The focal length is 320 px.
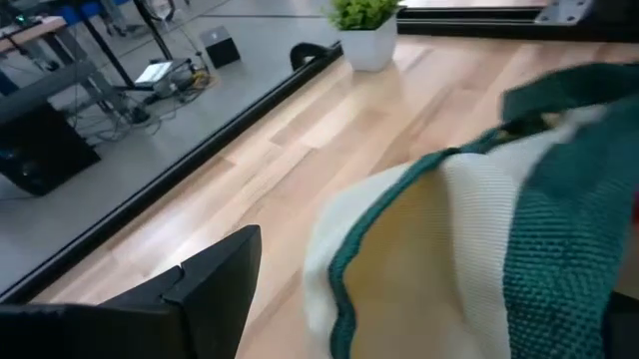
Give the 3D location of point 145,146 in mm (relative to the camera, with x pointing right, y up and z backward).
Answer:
(-1306, 271, -2373)

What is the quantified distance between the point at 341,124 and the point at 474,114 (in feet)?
0.529

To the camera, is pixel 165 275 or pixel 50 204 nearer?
pixel 165 275

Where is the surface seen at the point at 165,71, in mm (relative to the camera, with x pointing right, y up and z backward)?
(-1476, 1050, -3021)

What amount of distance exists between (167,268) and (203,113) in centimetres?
240.8

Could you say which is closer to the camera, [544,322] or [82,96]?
[544,322]

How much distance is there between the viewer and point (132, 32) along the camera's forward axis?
4169mm

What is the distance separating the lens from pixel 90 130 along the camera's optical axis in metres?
2.779

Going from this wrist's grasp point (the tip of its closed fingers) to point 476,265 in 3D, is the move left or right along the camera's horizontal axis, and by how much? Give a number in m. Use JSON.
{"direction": "right", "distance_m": 0.031}

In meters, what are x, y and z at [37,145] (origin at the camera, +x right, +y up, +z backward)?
(-1.889, 0.250, -2.121)

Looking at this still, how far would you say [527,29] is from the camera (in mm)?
462

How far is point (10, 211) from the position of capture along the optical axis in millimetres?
2173

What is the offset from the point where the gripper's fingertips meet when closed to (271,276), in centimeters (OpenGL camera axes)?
(-5.5, -6.3, -17.4)

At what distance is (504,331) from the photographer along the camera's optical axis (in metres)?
0.075

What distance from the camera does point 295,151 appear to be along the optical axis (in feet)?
1.348

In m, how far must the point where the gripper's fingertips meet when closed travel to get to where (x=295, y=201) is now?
0.239

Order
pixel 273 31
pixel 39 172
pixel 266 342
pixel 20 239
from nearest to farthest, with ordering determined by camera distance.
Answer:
pixel 266 342 < pixel 20 239 < pixel 39 172 < pixel 273 31

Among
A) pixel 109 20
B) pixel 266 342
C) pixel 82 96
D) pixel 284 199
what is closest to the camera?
pixel 266 342

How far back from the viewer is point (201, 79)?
2999mm

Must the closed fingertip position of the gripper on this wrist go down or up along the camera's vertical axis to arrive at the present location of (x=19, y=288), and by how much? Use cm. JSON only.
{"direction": "down", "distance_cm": 8.5}

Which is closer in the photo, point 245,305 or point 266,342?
point 245,305

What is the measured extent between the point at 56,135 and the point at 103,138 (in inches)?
18.37

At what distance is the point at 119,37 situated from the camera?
4140 millimetres

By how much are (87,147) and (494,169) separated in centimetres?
286.1

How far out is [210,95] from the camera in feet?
8.868

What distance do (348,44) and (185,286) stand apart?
0.494 metres

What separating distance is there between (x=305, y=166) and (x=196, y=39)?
3795 mm
